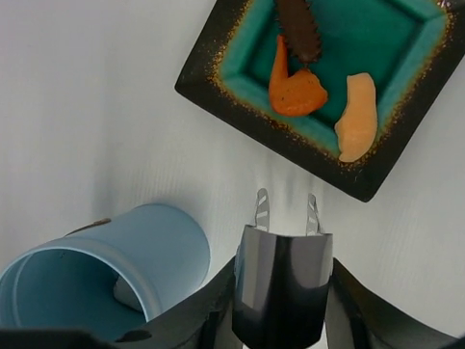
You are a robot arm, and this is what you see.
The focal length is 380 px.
If this photo were flipped top to bottom, which half would the part of the square plate at pixel (403,31) appear in, left or right?
Answer:
right
Someone sees this photo reflected in a mirror. Which half, left or right, should they look at to find the part of the square plate at pixel (403,31)?
Answer:
left
